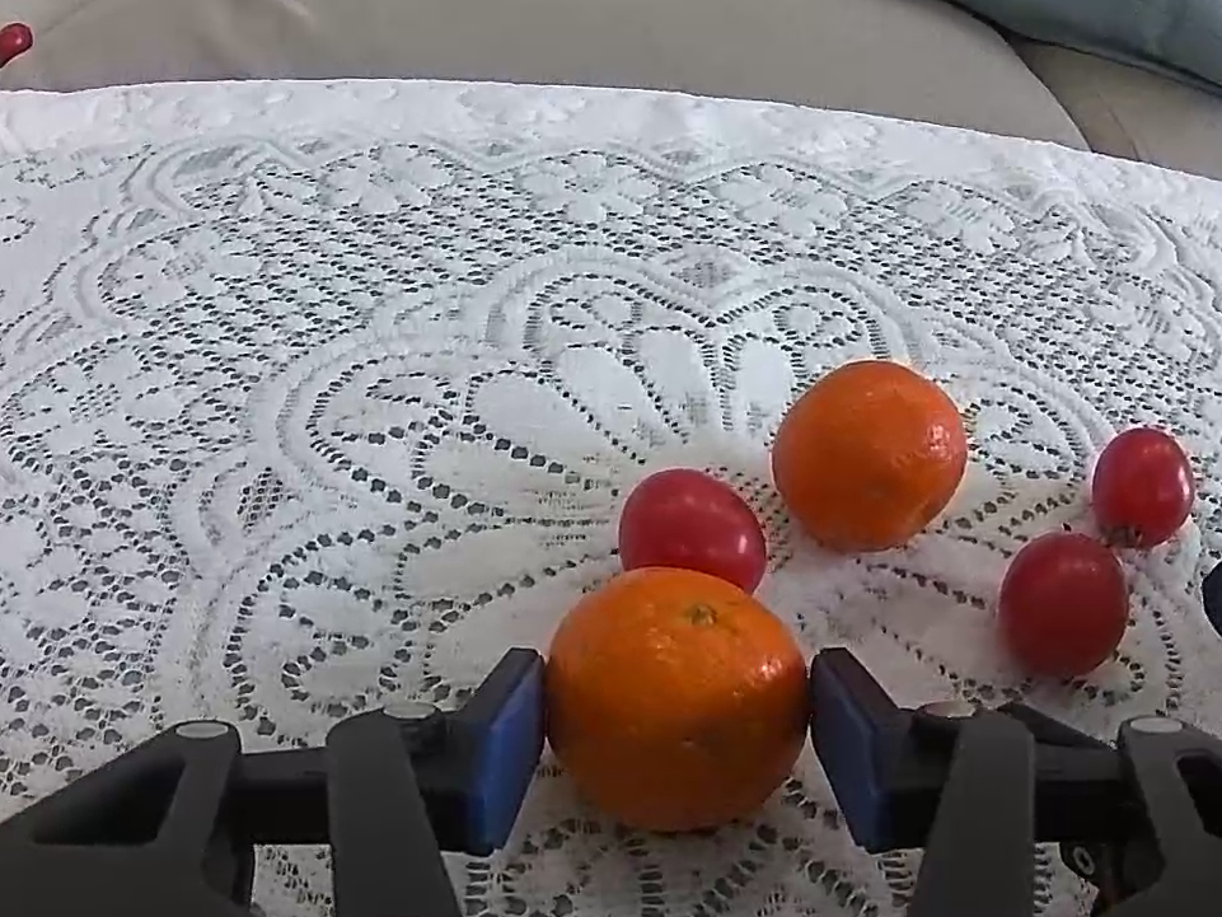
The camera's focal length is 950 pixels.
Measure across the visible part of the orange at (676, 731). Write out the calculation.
Real size ≈ 4.3 cm
Endpoints: (676, 569), (676, 831)
Size in pixels = 831 - 569 = 262 px
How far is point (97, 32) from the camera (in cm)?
48.2
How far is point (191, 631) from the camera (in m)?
0.18
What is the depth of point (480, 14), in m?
0.50
